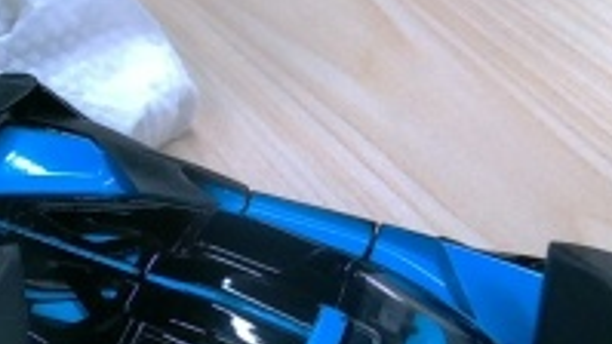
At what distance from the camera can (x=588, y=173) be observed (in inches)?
6.33

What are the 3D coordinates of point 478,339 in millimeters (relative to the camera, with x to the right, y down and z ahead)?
(27, 26, 106)

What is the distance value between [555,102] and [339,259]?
0.092m

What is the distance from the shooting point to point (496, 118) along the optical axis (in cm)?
17.3

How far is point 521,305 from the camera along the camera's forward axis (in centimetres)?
10.9

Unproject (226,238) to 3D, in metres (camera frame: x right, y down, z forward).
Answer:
(-0.013, 0.011, 0.107)

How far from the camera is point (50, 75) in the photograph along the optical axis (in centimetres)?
14.4

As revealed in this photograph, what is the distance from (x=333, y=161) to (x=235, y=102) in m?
0.032

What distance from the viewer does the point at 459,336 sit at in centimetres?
10.6

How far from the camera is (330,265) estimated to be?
0.107 meters

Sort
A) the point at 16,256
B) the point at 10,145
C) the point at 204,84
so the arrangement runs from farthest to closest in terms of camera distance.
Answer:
the point at 204,84 > the point at 10,145 > the point at 16,256

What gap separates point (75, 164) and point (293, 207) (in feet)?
0.139

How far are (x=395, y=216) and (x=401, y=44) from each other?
60mm

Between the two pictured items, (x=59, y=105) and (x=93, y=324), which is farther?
(x=59, y=105)

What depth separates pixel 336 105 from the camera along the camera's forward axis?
17.6 centimetres

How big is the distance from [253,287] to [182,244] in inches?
0.57

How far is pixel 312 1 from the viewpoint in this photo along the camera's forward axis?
20.5 centimetres

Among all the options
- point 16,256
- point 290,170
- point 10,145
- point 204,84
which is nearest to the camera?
point 16,256

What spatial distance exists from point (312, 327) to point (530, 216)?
0.249ft

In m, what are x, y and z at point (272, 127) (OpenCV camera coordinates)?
(-0.009, -0.011, 0.171)

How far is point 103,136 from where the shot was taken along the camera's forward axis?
0.128m

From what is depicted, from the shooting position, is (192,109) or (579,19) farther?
(579,19)
